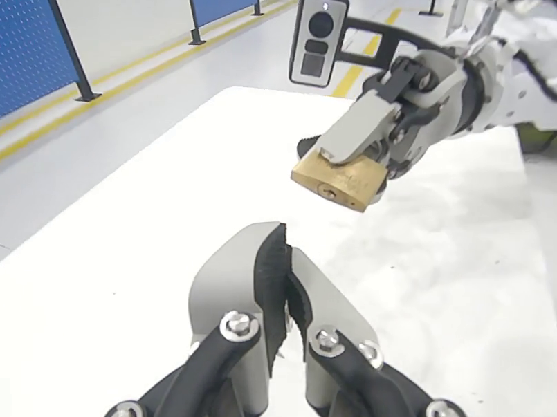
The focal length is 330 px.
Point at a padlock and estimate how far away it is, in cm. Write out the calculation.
Position in the image: (338, 178)
Opposite edges: (301, 158), (379, 191)
Apparent size = sqrt((379 - 301)^2 + (191 - 158)^2) = 85 px
Real size: about 4.6 cm
Distance from the camera = focal length * real size / apparent size = 330 * 4.6 / 85 = 17.9 cm
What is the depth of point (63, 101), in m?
2.227
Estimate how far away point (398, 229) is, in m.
0.402
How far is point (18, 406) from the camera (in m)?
0.259
